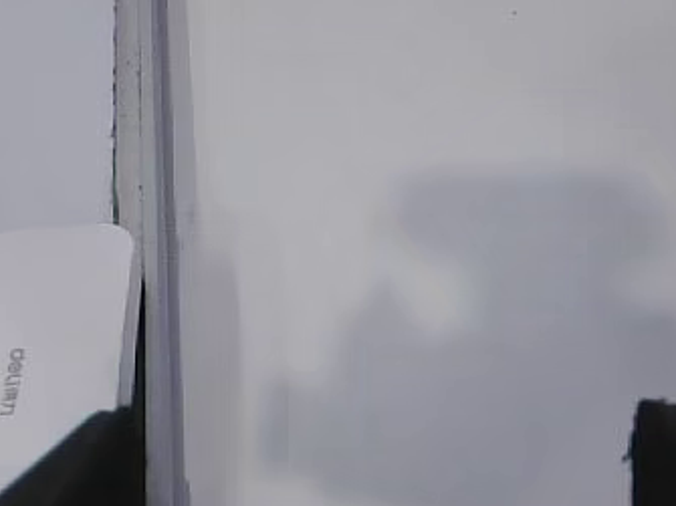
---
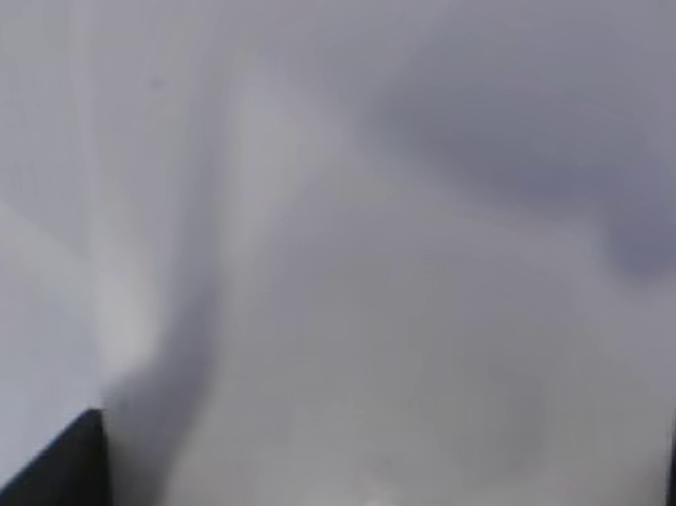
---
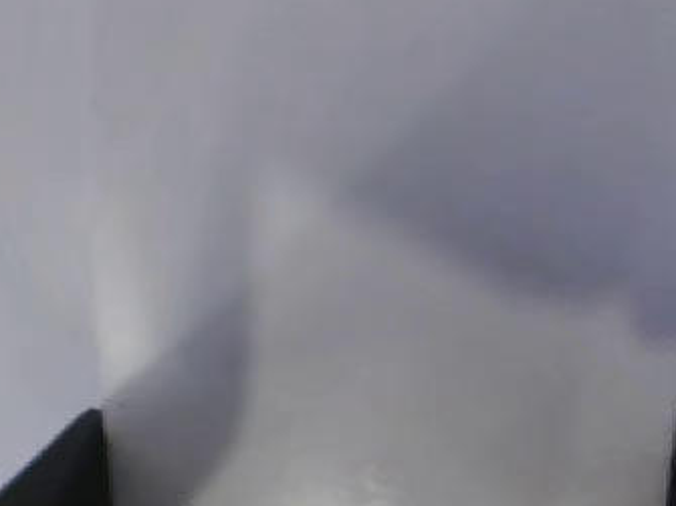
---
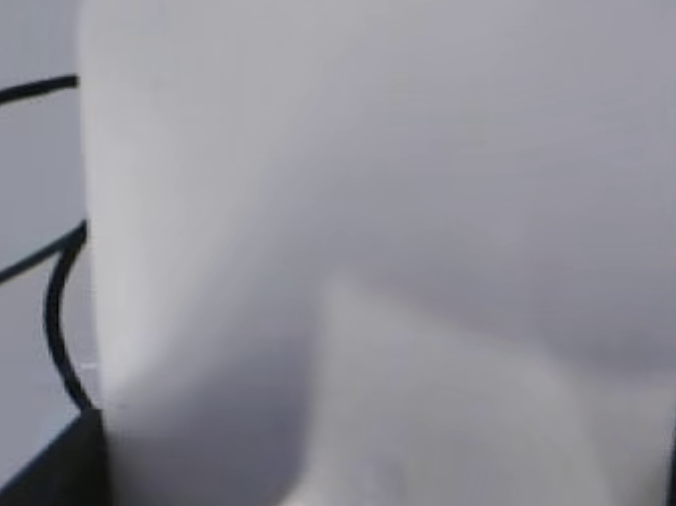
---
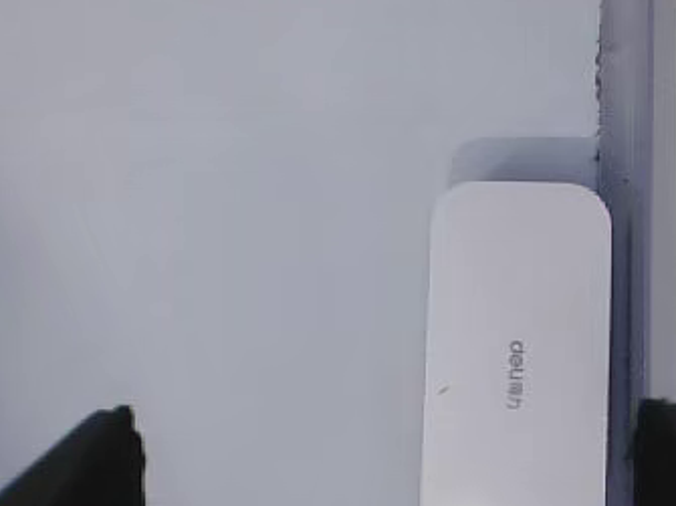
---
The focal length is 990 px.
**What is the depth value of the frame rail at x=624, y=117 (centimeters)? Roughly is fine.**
36

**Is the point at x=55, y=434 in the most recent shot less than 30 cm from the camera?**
No

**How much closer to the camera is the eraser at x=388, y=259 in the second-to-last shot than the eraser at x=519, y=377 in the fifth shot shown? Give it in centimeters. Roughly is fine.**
23

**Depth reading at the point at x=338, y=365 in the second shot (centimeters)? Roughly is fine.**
10

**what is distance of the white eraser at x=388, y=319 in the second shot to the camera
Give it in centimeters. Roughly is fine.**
10

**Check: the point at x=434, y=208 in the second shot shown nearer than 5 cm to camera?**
No

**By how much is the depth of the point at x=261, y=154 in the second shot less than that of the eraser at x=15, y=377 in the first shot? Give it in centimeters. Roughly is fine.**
21

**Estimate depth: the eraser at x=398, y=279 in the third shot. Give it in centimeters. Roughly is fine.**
10

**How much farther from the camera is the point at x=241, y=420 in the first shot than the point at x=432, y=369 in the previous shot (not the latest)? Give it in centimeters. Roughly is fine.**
24

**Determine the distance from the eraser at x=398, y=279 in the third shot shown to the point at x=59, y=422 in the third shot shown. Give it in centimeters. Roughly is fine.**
17

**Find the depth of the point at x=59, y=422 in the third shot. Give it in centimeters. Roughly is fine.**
25

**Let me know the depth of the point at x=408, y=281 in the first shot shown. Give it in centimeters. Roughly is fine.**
37

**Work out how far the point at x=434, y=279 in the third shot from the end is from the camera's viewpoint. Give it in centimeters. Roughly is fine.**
10

